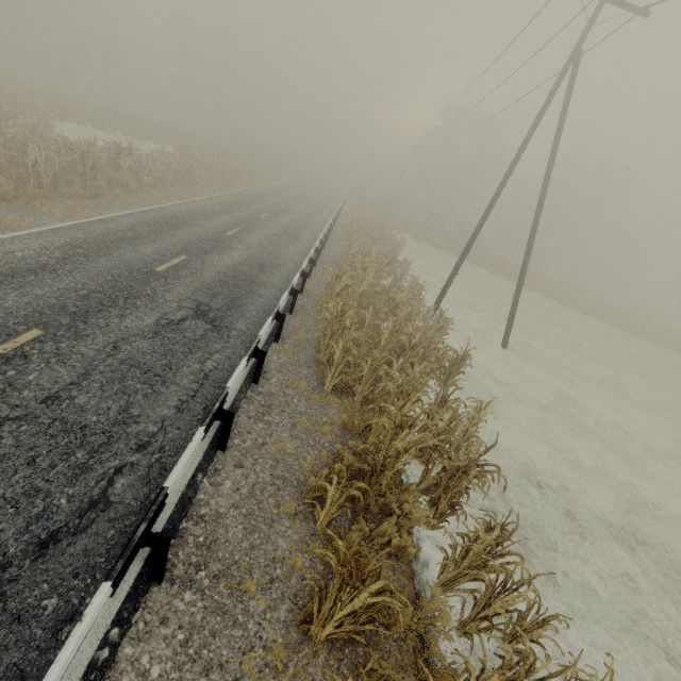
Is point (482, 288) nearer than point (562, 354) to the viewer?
No

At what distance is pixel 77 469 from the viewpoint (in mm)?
4461

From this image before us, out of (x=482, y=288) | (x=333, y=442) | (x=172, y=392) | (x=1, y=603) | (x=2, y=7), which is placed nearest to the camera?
(x=1, y=603)

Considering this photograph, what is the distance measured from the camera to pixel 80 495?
4.23m

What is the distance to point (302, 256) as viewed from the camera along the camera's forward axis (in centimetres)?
1658

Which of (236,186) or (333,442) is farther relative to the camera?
(236,186)

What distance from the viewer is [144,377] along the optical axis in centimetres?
624

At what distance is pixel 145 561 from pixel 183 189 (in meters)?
21.8

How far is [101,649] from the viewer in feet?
10.6

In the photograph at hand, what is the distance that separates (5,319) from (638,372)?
30709 mm

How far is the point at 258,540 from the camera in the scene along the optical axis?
4707 mm

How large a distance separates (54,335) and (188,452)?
417 cm

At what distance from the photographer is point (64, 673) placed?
2572 millimetres

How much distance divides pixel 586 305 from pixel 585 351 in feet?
51.5

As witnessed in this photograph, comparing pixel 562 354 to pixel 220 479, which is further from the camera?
pixel 562 354

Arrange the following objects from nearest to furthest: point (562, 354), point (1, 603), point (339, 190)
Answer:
point (1, 603)
point (562, 354)
point (339, 190)

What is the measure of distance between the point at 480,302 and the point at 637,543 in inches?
760

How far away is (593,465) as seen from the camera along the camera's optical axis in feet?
35.0

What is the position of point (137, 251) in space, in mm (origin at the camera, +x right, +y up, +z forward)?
(-6311, 2766, 10602)
